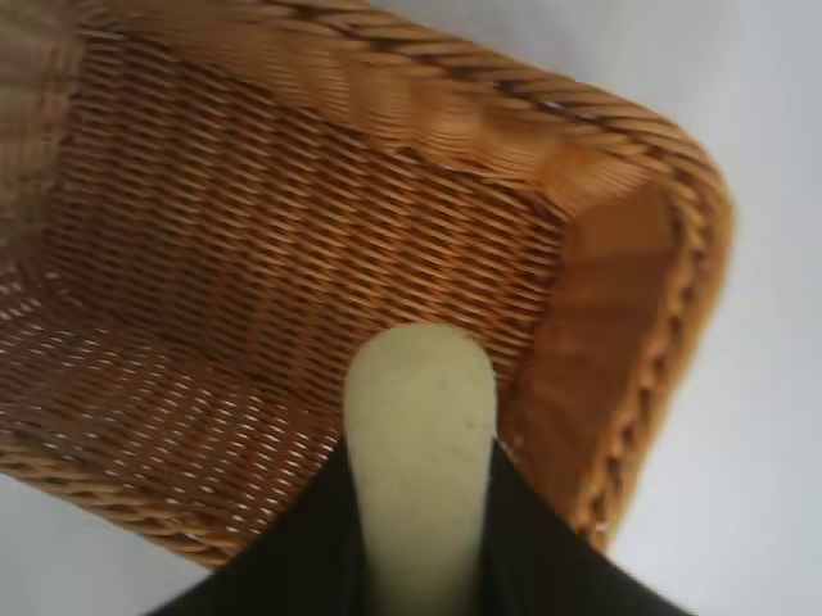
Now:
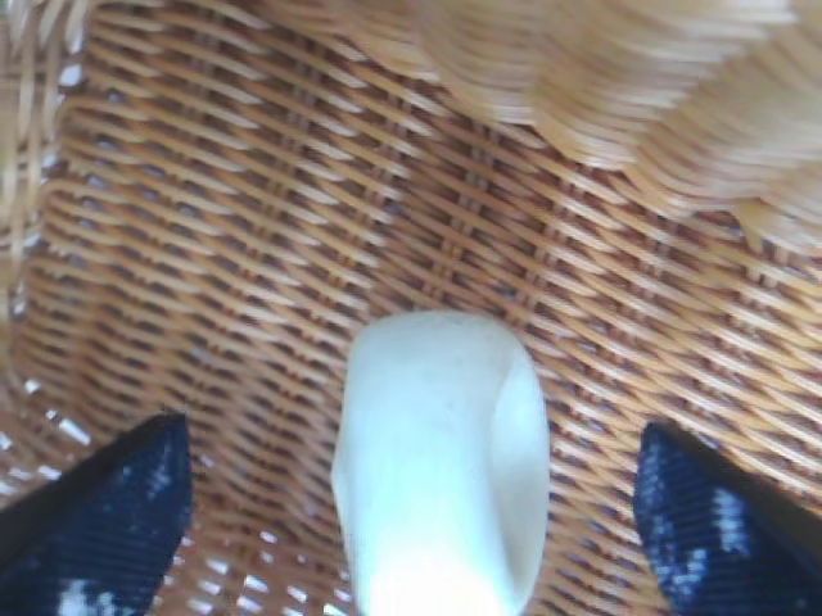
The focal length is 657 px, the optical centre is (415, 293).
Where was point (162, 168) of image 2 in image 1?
[124, 138]
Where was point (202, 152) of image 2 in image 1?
[145, 127]
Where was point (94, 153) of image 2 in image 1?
[87, 130]
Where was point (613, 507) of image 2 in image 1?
[379, 318]
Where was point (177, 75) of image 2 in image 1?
[131, 86]
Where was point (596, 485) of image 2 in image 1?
[369, 306]
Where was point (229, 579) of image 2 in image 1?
[166, 370]
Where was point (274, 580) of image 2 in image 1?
[192, 372]
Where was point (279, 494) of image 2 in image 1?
[195, 326]
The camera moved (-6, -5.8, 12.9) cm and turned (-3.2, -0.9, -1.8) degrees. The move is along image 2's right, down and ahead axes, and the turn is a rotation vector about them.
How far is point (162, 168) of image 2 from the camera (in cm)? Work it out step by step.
In image 1: (124, 138)
Lens distortion: small
Corrected for the turn = (124, 138) rotated by (3.2, 0.9, 1.8) degrees = (138, 91)
Shift in y = 91 - 168 = -77 px
Pixels from centre = 91 - 293 = -202 px
Depth = (focal length × move down - pixels from centre × move ahead) / shift = (657 × (-5.8) - (-202) × 12.9) / (-77) = (-3810.6 - (-2605.8)) / (-77) = -1204.8 / (-77) = 15.6 cm
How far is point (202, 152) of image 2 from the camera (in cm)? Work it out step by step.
In image 1: (145, 127)
Lens distortion: small
Corrected for the turn = (145, 127) rotated by (3.2, 0.9, 1.8) degrees = (159, 80)
Shift in y = 80 - 152 = -72 px
Pixels from centre = 80 - 293 = -213 px
Depth = (focal length × move down - pixels from centre × move ahead) / shift = (657 × (-5.8) - (-213) × 12.9) / (-72) = (-3810.6 - (-2747.7)) / (-72) = -1062.9 / (-72) = 14.8 cm
